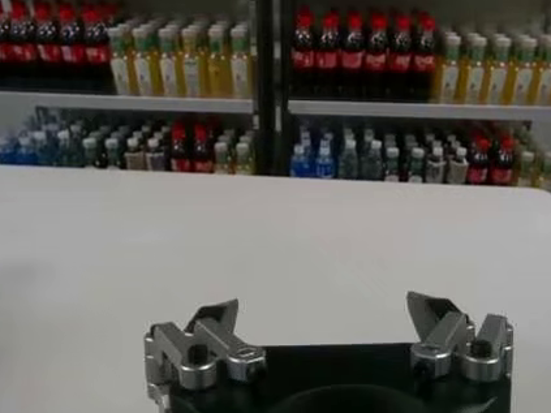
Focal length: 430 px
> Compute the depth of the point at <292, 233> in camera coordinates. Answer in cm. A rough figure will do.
Maybe 52 cm.
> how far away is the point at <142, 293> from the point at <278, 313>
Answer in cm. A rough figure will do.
I'd say 14 cm.
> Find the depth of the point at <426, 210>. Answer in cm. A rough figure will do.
Estimated at 57 cm.
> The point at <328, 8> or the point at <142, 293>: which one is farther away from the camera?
The point at <328, 8> is farther.
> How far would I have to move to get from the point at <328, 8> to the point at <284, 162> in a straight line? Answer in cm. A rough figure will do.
Approximately 55 cm.
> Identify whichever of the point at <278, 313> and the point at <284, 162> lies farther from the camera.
The point at <284, 162> is deeper.
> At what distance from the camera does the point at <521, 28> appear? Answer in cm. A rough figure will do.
I'd say 148 cm.
